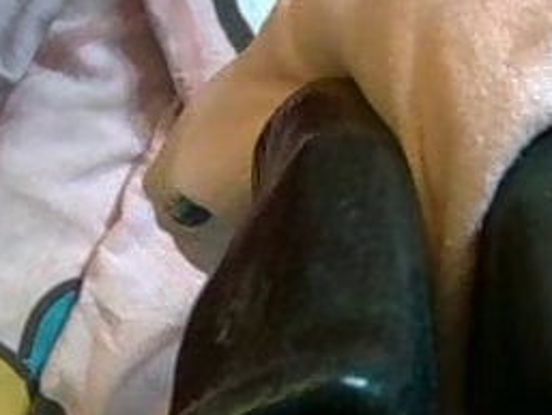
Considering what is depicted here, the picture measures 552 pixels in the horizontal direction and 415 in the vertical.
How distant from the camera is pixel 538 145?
63 millimetres

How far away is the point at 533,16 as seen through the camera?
65 mm

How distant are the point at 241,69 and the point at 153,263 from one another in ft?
0.407

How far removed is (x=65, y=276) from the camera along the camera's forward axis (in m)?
0.219

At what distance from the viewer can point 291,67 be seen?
0.091m

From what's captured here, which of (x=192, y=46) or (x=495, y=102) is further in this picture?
(x=192, y=46)

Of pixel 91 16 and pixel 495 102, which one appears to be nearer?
pixel 495 102

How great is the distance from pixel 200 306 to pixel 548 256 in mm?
25

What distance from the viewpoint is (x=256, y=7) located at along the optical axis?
233 mm

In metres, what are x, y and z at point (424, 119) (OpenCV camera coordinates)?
(0.012, -0.007, 0.066)

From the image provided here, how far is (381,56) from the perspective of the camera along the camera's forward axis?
0.072m

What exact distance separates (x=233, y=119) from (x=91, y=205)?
131 mm

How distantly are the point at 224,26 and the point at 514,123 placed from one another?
0.175 meters

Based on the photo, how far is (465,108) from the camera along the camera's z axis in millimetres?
63

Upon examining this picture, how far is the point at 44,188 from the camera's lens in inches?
8.85

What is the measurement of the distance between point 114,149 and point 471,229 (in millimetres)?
177

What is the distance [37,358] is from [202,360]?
161 mm

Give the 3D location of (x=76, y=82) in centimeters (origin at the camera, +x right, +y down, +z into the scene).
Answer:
(-5.1, -3.3, 23.4)

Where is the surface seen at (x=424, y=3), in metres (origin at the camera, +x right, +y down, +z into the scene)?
(0.012, -0.017, 0.069)

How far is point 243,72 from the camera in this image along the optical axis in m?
0.103
